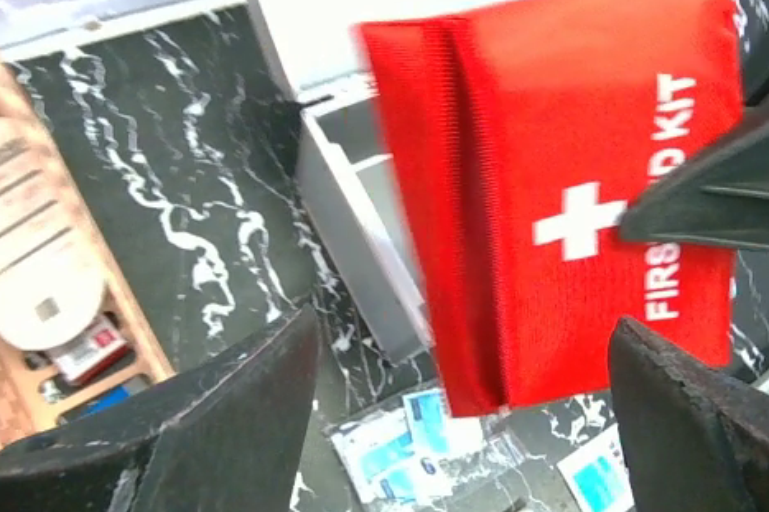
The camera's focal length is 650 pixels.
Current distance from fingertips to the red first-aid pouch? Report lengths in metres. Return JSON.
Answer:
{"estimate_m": 0.100}
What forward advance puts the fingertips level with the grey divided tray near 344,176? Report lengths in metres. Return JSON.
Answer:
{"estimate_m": 0.198}
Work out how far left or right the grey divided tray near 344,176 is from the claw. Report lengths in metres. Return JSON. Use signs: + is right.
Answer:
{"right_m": -0.073}
